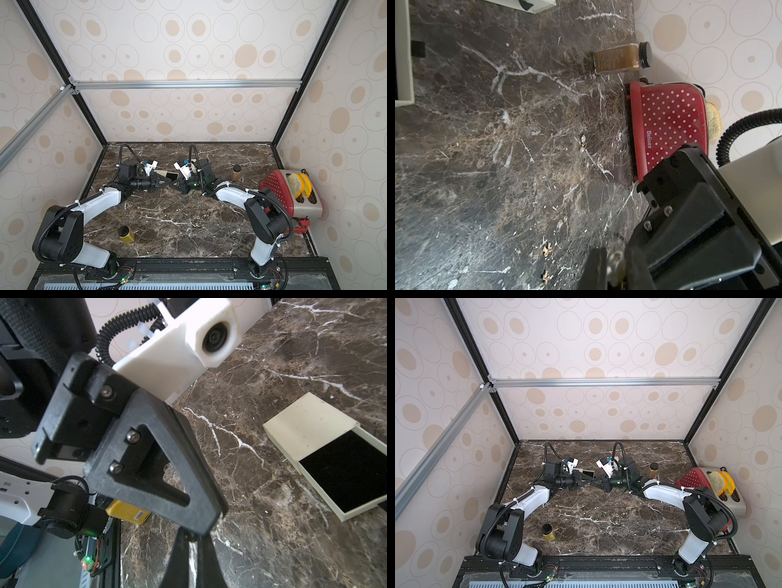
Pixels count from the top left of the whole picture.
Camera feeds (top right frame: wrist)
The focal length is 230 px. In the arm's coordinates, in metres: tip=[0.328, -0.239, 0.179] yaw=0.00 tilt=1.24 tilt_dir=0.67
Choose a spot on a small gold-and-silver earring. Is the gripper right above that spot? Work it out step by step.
Small gold-and-silver earring: pixel (615, 279)
Spot straight below the gripper: (401, 223)
Offset right in the image ≈ -0.005 m (measured parallel to the ground, though from here the point appears right of the landing spot)
Offset up in the image ≈ -0.005 m
Image right, in the arm's axes = (cos(yaw), sin(yaw)) = (cos(0.00), sin(0.00)) = (1.000, 0.000)
Image up, in the arm's axes = (-sin(yaw), cos(yaw)) = (0.000, 1.000)
Move = offset right * image right + offset up * image up = -0.005 * (1.000, 0.000) + (-0.005) * (0.000, 1.000) = (-0.005, -0.005) m
Target = tip + move = (0.328, -0.239) + (-0.005, -0.005) = (0.323, -0.244) m
Length of the move = sqrt((-0.005)^2 + (-0.005)^2) = 0.007 m
Lined up (within 0.02 m)? 0.007 < 0.02, so yes
